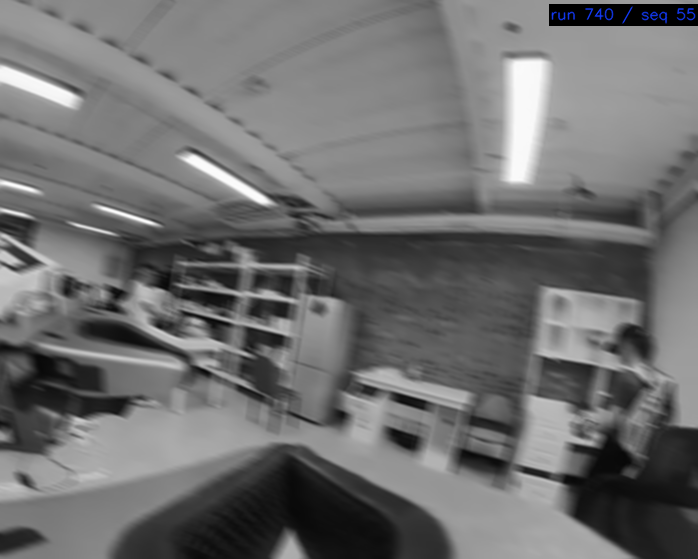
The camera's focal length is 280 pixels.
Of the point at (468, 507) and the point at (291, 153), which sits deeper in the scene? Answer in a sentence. The point at (291, 153) is further.
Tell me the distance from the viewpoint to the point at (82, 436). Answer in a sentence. It's about 1.36 m away.
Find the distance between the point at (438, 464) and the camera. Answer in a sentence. The point at (438, 464) sits about 2.48 m away.
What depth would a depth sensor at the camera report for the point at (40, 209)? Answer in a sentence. It's about 3.59 m away.
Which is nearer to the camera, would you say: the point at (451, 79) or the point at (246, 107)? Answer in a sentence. Pretty sure it's the point at (451, 79).
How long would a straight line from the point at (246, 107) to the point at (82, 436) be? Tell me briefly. ~3.04 m
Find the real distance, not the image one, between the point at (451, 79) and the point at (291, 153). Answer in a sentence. I get 1.71 m.
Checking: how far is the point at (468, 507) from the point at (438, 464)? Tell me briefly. Best guess: 0.68 m.
